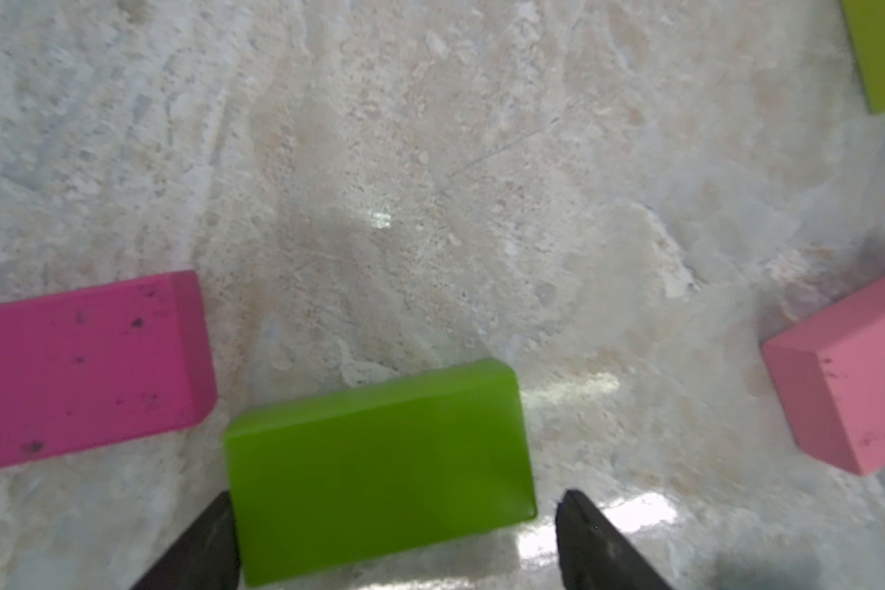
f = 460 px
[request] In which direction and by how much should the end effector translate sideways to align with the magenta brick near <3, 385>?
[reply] About 0.075 m to the left.
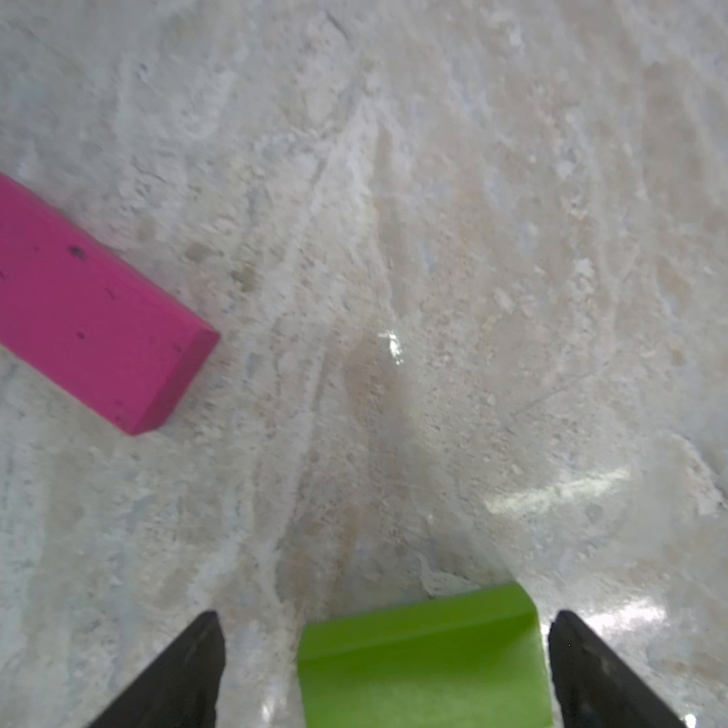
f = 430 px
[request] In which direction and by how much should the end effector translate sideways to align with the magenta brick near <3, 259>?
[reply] About 0.085 m to the left.
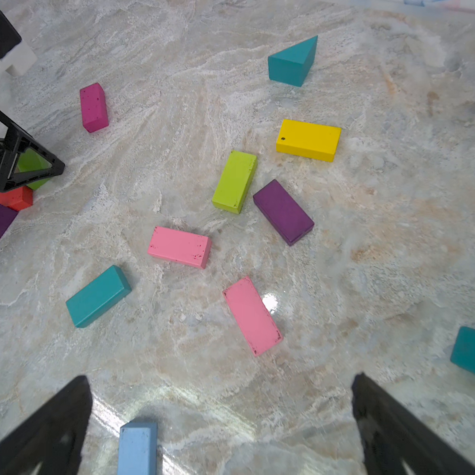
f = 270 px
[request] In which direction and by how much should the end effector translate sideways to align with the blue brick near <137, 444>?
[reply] About 0.074 m to the left.
